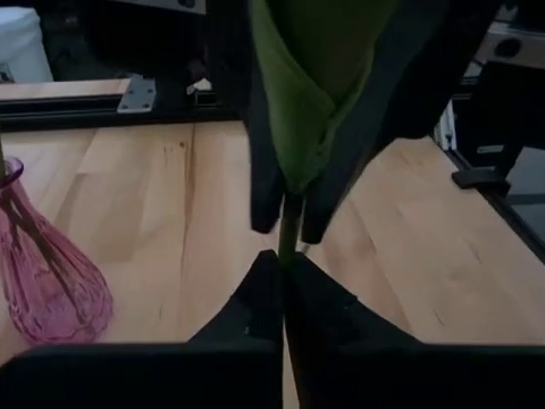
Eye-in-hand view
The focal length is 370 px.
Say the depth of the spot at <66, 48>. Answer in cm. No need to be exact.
275 centimeters

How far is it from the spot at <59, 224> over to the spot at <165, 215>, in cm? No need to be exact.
11 centimeters

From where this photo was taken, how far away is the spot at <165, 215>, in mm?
389 millimeters

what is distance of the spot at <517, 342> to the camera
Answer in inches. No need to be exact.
11 inches

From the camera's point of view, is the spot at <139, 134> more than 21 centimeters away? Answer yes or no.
yes

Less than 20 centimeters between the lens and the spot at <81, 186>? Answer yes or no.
no

